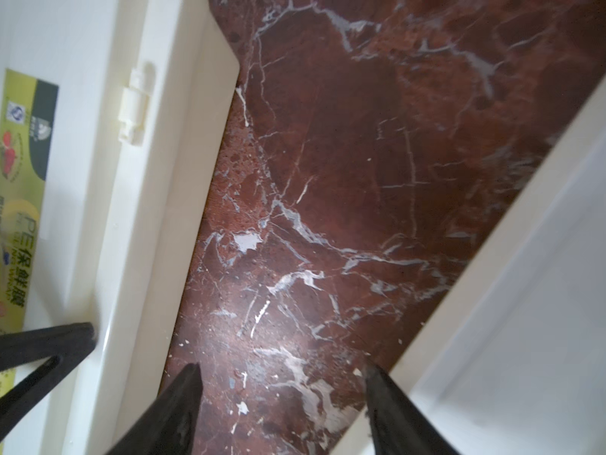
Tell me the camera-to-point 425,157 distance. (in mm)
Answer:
170
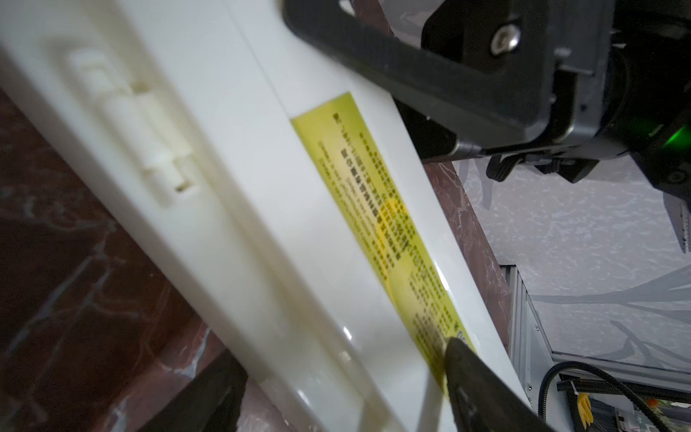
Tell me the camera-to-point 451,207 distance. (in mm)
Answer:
343
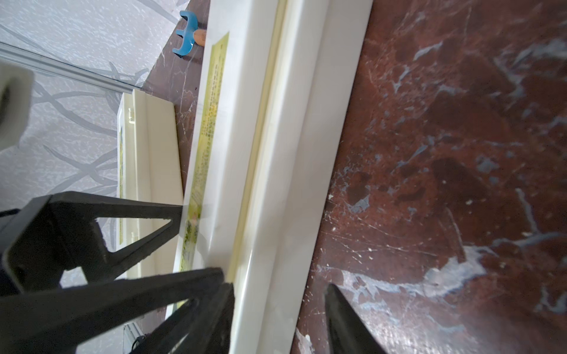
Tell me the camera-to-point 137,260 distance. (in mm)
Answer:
154
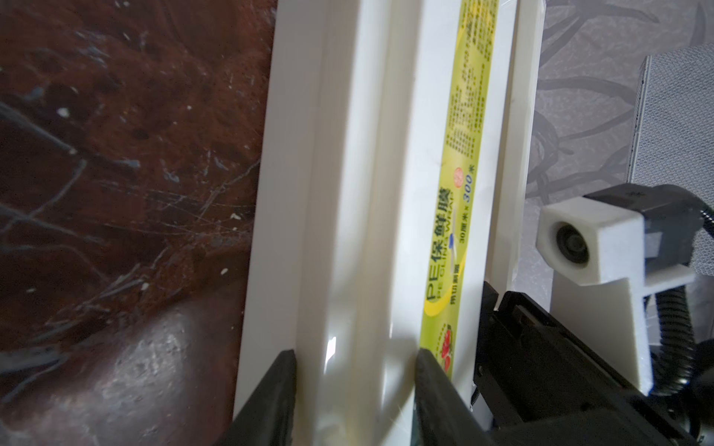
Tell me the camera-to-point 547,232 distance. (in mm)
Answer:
124
